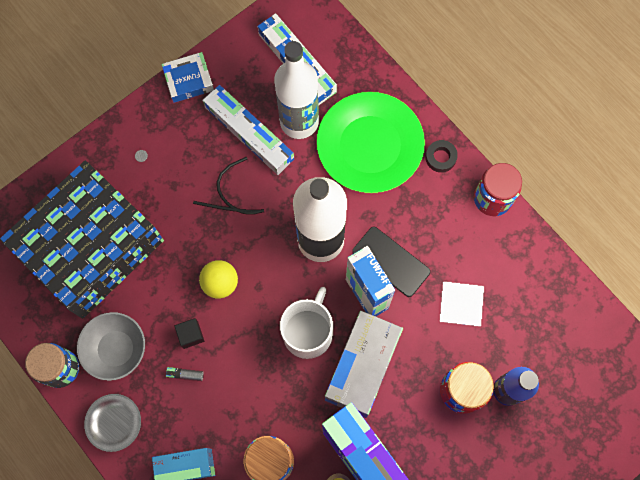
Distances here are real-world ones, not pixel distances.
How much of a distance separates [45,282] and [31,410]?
90.6cm

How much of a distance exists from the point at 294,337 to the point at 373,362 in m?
0.173

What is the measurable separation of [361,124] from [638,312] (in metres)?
1.100

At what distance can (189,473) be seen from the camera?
150.4 cm

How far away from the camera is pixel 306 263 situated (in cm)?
167.0

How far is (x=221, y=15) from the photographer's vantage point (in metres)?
2.634

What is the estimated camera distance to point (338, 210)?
143.7 centimetres

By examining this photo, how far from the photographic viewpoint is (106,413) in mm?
1598

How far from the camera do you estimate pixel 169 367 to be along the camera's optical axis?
1.610 meters

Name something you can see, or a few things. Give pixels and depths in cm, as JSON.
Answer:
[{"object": "jar", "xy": [268, 459], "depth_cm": 145.2}, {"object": "ball", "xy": [218, 279], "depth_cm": 159.3}]

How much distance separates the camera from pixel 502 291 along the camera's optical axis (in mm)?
1653

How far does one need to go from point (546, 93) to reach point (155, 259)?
1384 mm

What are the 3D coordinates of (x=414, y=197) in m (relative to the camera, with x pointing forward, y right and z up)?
(1.702, 0.180, 0.081)

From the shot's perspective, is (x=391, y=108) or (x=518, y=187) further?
(x=391, y=108)

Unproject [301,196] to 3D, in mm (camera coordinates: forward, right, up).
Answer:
(1432, -30, 70)

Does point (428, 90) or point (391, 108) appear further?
point (428, 90)

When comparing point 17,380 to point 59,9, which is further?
point 59,9

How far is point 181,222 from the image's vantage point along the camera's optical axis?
1.693 m
